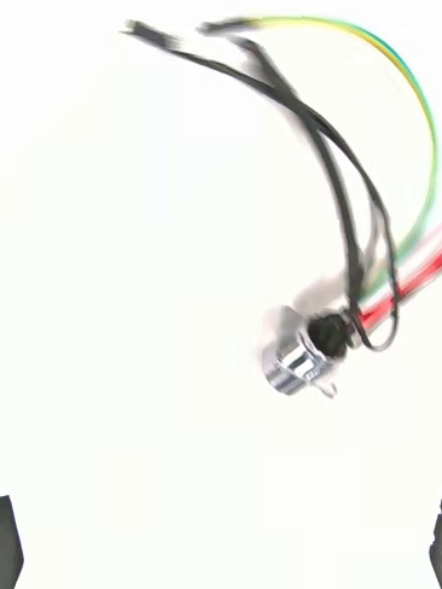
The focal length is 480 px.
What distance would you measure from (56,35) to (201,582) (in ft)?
0.89

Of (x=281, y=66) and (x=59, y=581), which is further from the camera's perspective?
(x=59, y=581)

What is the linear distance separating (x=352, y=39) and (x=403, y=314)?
0.11 m

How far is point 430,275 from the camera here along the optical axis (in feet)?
0.61

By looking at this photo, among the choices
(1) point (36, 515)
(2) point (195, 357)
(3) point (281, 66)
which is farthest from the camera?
(1) point (36, 515)

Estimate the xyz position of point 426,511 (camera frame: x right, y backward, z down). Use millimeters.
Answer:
(98, -219, 103)

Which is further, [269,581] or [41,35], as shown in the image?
[269,581]

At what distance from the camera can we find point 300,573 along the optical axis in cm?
24.1

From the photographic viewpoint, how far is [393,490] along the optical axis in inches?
8.61

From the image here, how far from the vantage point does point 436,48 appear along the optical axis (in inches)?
6.44

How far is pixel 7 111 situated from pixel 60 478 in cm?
17.8

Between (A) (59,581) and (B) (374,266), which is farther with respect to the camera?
(A) (59,581)

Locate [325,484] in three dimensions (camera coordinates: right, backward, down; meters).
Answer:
(0.050, -0.223, 0.091)

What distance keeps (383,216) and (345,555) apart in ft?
0.56

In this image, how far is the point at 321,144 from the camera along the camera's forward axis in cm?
17.9

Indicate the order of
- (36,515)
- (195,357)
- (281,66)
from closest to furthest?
(281,66), (195,357), (36,515)

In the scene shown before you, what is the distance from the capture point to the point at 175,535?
246 millimetres

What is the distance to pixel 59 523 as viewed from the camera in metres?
0.26

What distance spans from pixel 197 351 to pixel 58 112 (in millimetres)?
115

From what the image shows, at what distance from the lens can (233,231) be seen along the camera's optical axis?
0.20m

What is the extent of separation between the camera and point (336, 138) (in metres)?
0.18

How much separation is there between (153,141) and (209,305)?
7.1 centimetres

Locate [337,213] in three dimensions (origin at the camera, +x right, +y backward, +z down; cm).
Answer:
(4.6, -18.6, -3.2)
